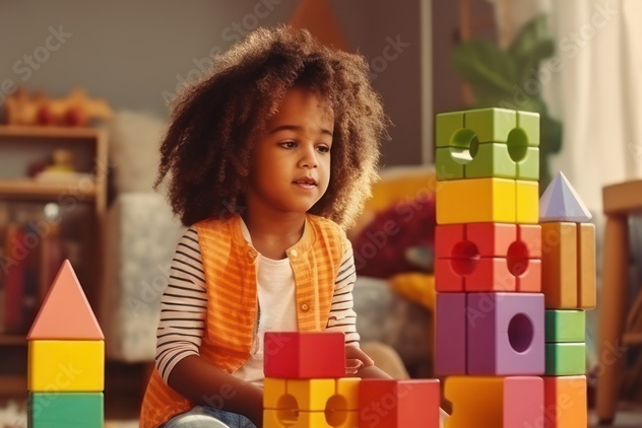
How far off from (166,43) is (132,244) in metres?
1.42

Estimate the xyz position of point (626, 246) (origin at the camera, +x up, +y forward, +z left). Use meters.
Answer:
(-0.09, 3.04, -0.80)

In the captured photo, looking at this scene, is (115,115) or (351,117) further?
(115,115)

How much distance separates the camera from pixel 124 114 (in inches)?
177

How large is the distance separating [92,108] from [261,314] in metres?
2.98

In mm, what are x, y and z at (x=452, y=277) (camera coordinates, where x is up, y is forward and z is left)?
(-72, 1307, -149)

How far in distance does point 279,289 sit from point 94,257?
9.13 feet

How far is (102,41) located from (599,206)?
6.94ft

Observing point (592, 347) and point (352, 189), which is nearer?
point (352, 189)

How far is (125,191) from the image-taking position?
4.40m

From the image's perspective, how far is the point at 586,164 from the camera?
12.3ft

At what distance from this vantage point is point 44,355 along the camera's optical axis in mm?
1250

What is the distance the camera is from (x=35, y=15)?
4.60 meters

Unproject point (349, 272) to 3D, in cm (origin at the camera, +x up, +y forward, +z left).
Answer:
(-9, 173, -4)

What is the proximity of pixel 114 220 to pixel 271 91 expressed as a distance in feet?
7.04

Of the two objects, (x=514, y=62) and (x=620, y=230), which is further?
(x=514, y=62)

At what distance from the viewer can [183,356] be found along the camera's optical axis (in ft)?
5.07

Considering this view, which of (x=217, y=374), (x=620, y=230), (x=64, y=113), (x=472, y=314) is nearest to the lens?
(x=472, y=314)

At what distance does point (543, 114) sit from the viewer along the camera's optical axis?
377cm

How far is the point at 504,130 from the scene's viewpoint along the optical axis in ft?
4.27

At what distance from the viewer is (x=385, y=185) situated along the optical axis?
159 inches

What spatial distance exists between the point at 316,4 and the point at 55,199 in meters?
1.38

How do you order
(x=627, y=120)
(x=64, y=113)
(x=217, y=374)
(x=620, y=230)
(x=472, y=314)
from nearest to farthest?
(x=472, y=314) < (x=217, y=374) < (x=620, y=230) < (x=627, y=120) < (x=64, y=113)
